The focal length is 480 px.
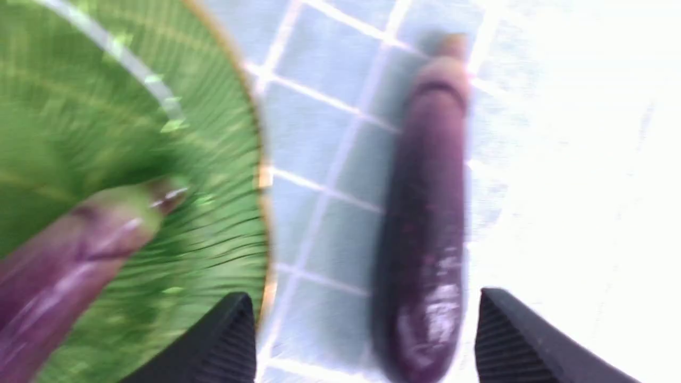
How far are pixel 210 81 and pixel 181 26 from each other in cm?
2.4

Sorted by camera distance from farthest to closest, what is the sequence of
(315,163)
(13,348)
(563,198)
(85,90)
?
1. (563,198)
2. (315,163)
3. (85,90)
4. (13,348)

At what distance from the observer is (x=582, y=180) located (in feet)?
0.883

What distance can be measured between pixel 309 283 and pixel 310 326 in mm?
20

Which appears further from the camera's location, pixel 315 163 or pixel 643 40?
pixel 643 40

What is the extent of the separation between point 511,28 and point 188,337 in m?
0.232

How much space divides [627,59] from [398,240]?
0.181 meters

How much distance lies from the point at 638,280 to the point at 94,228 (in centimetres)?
28.1

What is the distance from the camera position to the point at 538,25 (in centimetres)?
26.1

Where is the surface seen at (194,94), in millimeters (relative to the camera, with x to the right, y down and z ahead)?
(-65, -44, 201)

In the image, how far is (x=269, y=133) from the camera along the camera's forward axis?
220 mm

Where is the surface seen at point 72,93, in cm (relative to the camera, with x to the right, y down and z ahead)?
(-11.2, -4.3, 19.6)

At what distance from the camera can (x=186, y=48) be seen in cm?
19.7

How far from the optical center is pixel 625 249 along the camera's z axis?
278mm

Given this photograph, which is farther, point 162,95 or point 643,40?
point 643,40

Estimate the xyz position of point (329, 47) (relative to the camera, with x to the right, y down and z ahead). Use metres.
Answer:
(-0.010, -0.073, 0.229)

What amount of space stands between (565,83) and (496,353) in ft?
0.677

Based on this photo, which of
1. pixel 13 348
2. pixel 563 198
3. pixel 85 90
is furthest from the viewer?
pixel 563 198

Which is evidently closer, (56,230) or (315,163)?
(56,230)

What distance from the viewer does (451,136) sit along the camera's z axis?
21.7 centimetres

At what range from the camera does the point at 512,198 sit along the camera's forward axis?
0.257 meters

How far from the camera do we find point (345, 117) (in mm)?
231

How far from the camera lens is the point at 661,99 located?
0.284 m
